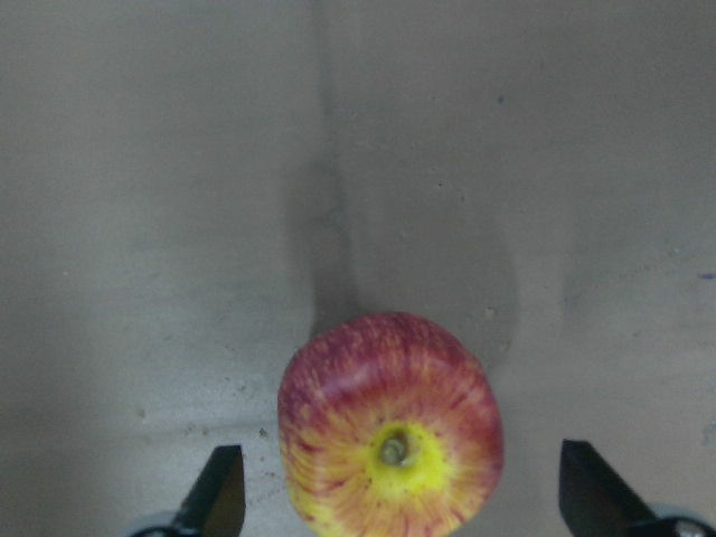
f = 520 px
(1) the depth at the spot at pixel <614, 365> in cm?
Solution: Estimated at 19.7 centimetres.
(2) depth from camera for the spot at pixel <233, 248>
Use cm.
Solution: Roughly 19.1 centimetres.
(3) How far from the spot at pixel <421, 451> is the spot at pixel <614, 365> in cm?
Solution: Looks like 10.0 centimetres.
(4) What's the z-distance of the spot at pixel <67, 243> from the camera in cm?
Solution: 19.1 centimetres from the camera.
(5) Camera distance of the spot at pixel <216, 222> in cm?
Solution: Somewhere near 19.0 centimetres.
(6) Which object, the spot at pixel <684, 265> or the spot at pixel <421, 451>, has more distance to the camera?
Solution: The spot at pixel <684, 265> is the more distant one.
(7) Distance from camera to the spot at pixel <289, 264>: does it exceed 40 centimetres? Yes or no?
Solution: no
